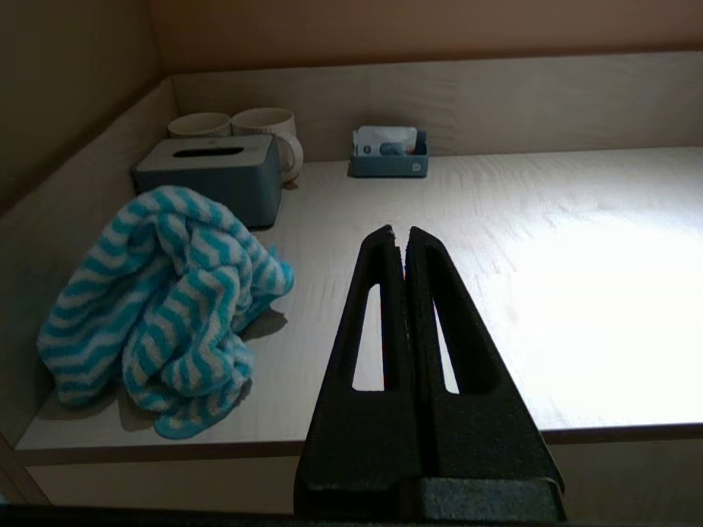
Query: Estimate the distance between the camera and the cloth at (174, 302).
Result: 374 millimeters
Query: Confirm or deny: the cloth at (174, 302) is wider than 200 millimeters. True or false?
Result: false
